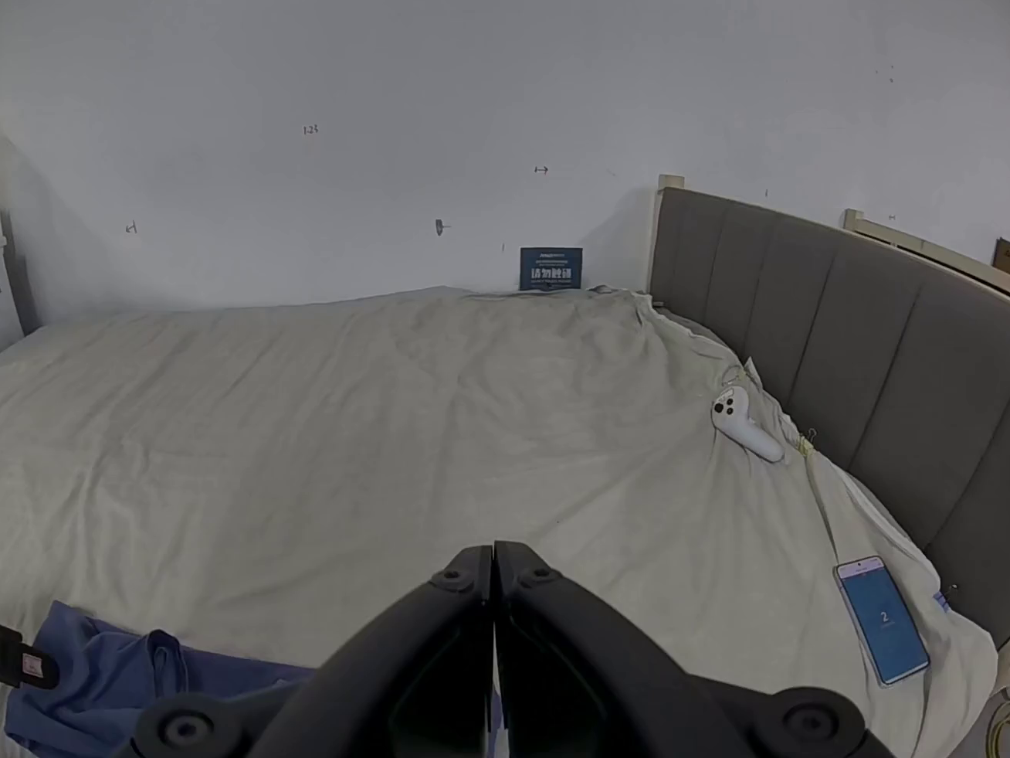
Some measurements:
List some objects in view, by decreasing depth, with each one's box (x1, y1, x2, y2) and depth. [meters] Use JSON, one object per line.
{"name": "dark blue book", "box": [520, 247, 582, 291], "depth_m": 1.226}
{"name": "white VR controller", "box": [711, 386, 785, 463], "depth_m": 0.567}

